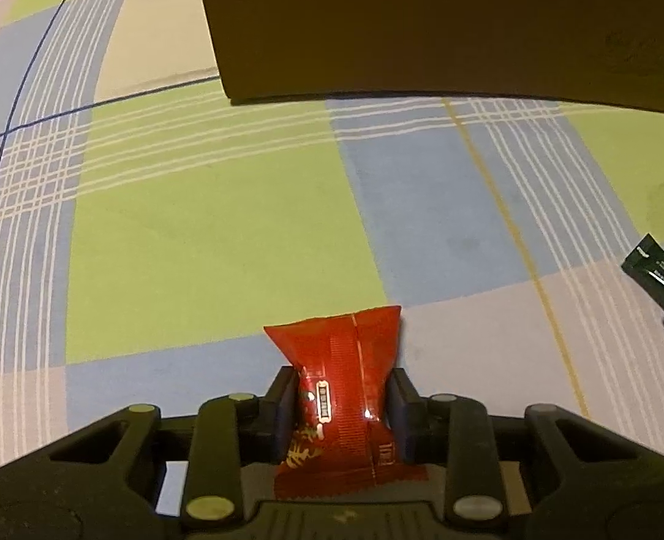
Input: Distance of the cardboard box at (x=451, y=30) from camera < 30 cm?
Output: yes
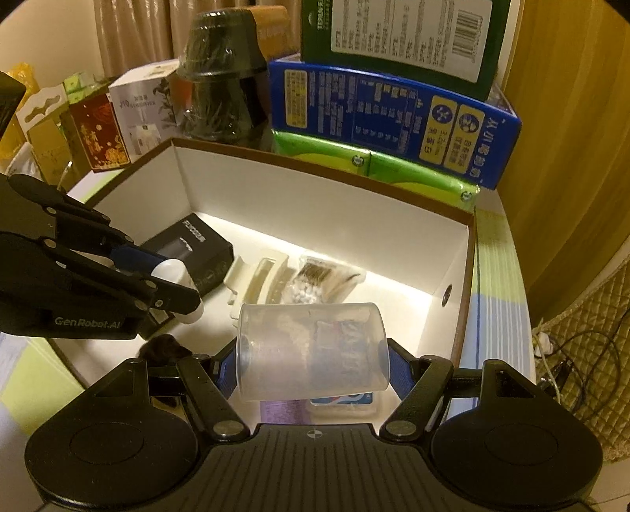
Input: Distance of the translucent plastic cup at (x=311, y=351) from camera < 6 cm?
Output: no
